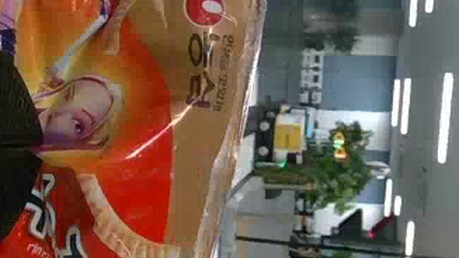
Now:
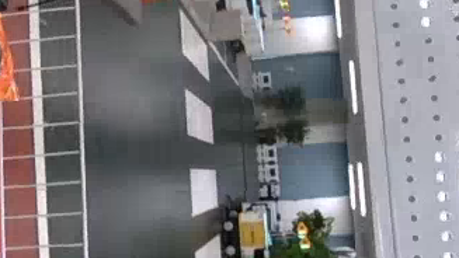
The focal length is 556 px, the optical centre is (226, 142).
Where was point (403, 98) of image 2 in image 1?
out of view
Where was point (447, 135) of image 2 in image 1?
out of view
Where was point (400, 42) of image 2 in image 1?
out of view
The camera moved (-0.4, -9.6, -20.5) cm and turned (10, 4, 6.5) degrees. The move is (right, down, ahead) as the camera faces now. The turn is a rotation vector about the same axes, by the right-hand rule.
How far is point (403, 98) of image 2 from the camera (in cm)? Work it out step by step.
In image 1: out of view, so can't triangulate
Depth ≈ 45.5 cm
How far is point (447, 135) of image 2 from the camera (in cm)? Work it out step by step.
In image 1: out of view, so can't triangulate
Depth ≈ 45.0 cm
